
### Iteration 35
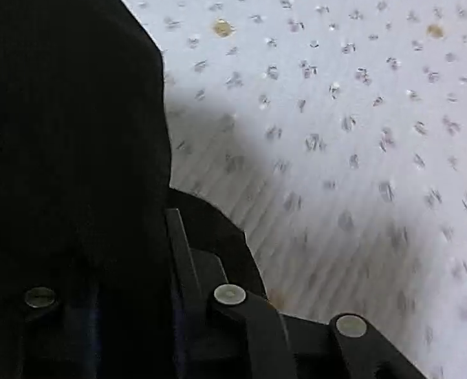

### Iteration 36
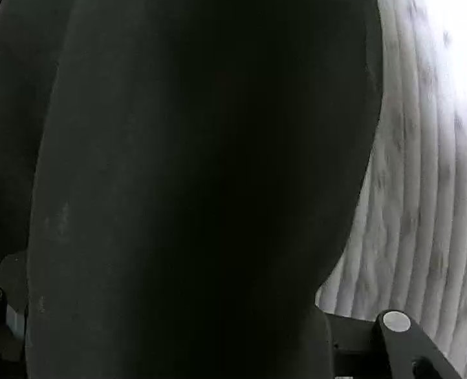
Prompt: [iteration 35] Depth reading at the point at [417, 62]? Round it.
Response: 32 cm

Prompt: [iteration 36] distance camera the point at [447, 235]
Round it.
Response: 21 cm

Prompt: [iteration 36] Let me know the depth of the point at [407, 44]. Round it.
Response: 23 cm

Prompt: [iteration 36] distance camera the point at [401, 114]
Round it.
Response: 23 cm

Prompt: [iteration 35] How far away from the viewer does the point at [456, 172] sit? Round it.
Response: 28 cm

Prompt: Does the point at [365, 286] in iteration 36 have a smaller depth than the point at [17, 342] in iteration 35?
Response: no

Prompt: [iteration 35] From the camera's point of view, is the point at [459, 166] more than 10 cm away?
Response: yes

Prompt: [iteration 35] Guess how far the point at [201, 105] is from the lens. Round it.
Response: 31 cm

